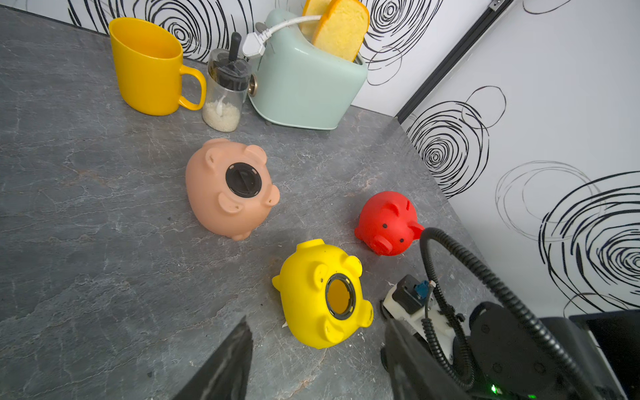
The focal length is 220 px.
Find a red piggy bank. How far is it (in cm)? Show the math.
Pixel: (390, 228)
Opposite edges: (369, 247), (409, 200)
Size in the image = √((409 − 369)² + (247 − 200)²) = 62 px
Actual size ≈ 10.7 cm
Depth = focal length × actual size ÷ size in the image = 220 × 10.7 ÷ 62 = 38.0 cm
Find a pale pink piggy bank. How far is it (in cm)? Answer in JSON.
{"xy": [234, 195], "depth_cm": 25.5}
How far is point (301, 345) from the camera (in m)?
0.297
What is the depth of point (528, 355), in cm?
16.9
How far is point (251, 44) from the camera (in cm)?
37.0
